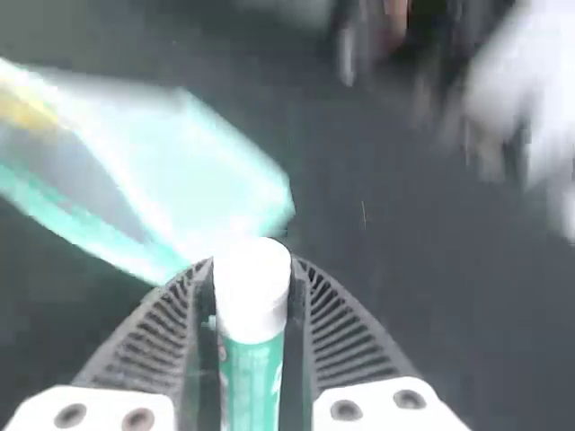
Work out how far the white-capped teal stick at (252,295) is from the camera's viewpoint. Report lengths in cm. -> roughly 11.7 cm
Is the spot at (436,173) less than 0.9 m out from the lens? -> yep
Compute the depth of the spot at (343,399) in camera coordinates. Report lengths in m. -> roughly 0.076 m
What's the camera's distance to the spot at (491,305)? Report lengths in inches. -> roughly 14.3 in
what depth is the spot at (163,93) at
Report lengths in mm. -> roughly 396 mm
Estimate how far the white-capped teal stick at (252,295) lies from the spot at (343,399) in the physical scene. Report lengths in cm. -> roughly 4.7 cm
